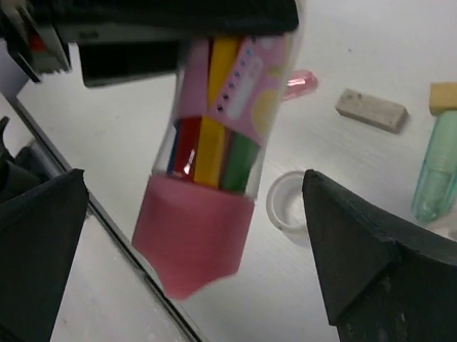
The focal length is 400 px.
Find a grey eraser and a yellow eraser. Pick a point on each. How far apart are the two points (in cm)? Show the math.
Grey eraser: at (386, 115), depth ≈ 32.2 cm
Yellow eraser: at (450, 96), depth ≈ 29.8 cm
Offset across the image ≈ 4.0 cm
Depth offset = 32.2 - 29.8 = 2.4 cm
Straight-line distance = √(offset across the image² + depth offset²) = √(4.0² + 2.4²) = 4.7 cm
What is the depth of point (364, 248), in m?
0.090
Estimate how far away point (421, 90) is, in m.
0.323
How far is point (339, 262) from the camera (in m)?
0.107
